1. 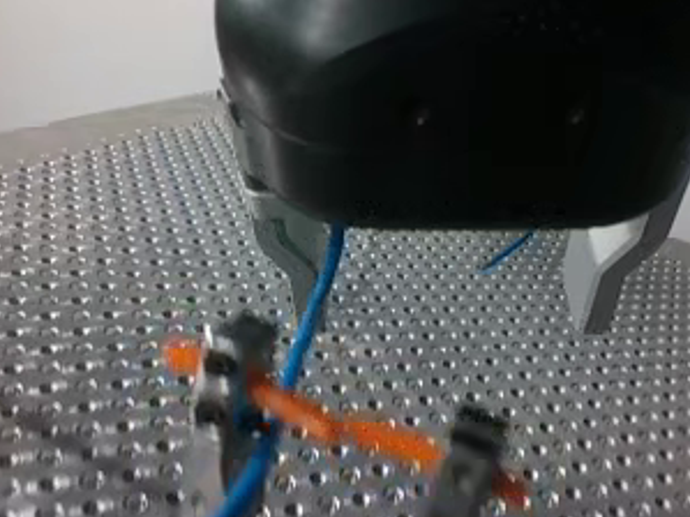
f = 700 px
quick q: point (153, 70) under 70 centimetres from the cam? No.
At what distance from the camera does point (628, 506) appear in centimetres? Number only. 30.8
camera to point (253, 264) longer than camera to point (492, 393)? Yes.
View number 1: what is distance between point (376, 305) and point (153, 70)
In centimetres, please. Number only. 113.4
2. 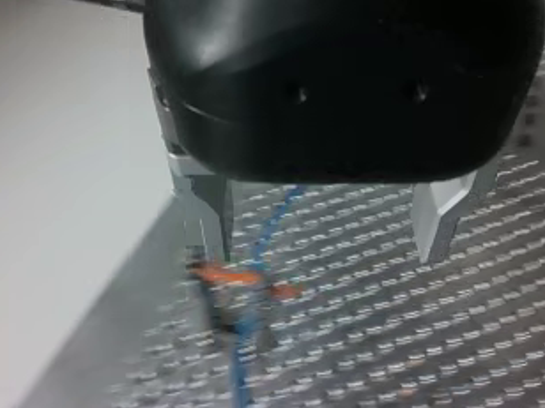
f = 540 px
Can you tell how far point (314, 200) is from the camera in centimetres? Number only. 42.5
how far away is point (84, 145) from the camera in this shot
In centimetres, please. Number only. 47.1
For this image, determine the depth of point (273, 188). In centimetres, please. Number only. 43.3
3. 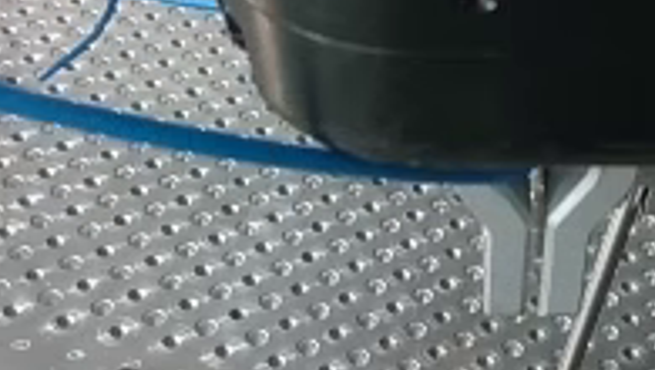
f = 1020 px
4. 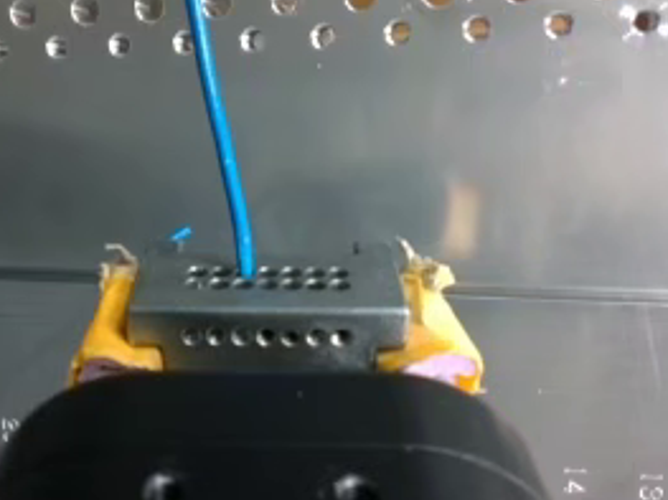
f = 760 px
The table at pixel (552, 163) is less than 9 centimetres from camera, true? No.
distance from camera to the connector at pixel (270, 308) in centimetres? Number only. 11.6
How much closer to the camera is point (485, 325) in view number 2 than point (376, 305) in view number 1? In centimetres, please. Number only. 7.8
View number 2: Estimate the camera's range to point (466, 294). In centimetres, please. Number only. 36.5
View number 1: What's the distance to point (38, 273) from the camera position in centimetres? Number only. 38.9
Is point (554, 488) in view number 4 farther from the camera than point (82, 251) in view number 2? No.
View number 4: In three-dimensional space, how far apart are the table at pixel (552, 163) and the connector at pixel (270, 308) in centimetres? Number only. 11.6
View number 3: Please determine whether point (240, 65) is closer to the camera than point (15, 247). No.
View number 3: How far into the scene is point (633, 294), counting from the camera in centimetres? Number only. 43.8
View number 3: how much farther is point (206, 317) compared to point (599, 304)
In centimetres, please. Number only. 5.5
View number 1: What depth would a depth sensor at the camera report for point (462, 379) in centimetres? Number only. 37.6
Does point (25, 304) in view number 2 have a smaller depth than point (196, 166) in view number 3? Yes.
